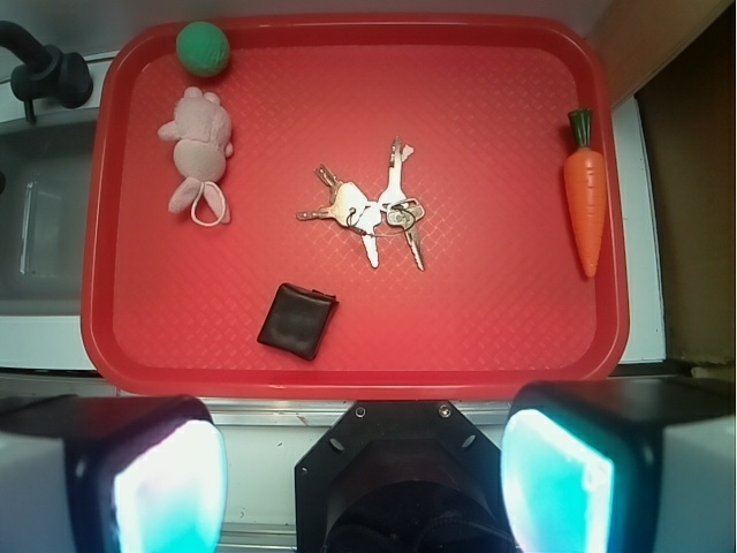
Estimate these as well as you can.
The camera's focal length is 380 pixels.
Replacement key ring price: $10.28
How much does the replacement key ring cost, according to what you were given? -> The replacement key ring costs $10.28.
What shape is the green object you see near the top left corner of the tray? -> Round, like a ball.
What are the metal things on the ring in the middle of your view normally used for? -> They are normally used for opening and closing locks.
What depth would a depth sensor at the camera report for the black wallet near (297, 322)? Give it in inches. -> 10.9in
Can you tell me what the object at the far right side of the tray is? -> It is an orange toy carrot with a green top.
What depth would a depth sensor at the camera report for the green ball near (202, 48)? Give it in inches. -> 11.4in
